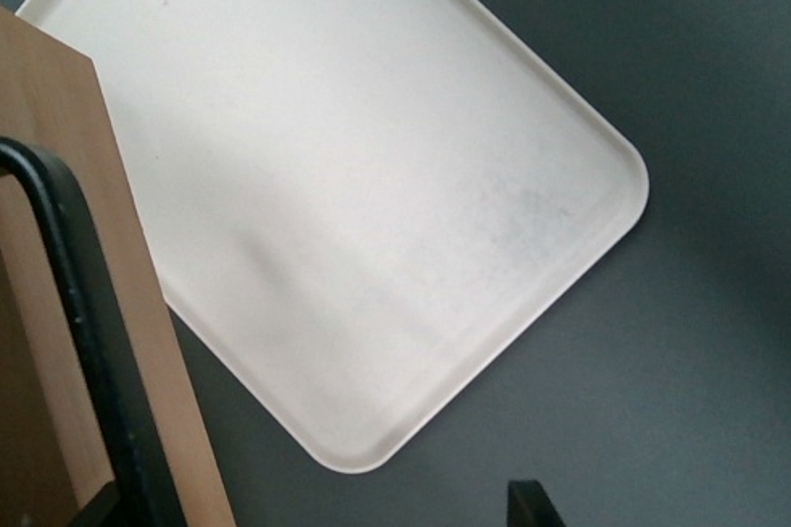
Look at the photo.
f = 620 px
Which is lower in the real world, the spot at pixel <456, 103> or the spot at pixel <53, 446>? The spot at pixel <456, 103>.
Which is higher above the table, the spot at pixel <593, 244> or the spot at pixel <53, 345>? The spot at pixel <53, 345>.
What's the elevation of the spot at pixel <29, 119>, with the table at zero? 222 mm.
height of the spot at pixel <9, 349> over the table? 256 mm.
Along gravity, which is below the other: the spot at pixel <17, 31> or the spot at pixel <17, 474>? The spot at pixel <17, 31>.
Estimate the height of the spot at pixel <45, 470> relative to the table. 257 mm.
